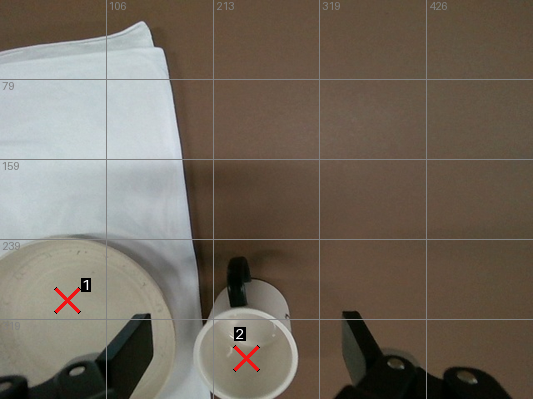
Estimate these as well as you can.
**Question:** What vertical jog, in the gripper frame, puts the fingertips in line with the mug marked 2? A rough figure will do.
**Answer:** Down 5 inches

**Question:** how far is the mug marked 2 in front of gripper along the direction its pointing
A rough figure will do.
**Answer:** 7 inches

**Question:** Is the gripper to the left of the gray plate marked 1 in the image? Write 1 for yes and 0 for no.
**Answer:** 0

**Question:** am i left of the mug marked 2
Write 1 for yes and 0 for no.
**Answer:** 0

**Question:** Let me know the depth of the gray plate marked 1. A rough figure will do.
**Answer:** 14 inches

